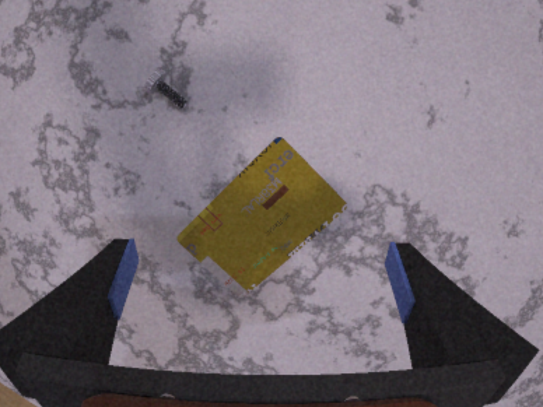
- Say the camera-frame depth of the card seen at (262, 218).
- 22.6 centimetres
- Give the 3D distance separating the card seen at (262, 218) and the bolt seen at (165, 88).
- 8.7 centimetres
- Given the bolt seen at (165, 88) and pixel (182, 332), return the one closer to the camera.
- the bolt seen at (165, 88)
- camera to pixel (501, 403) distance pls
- 25.9 centimetres
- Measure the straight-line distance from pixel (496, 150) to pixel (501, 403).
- 20.1 centimetres
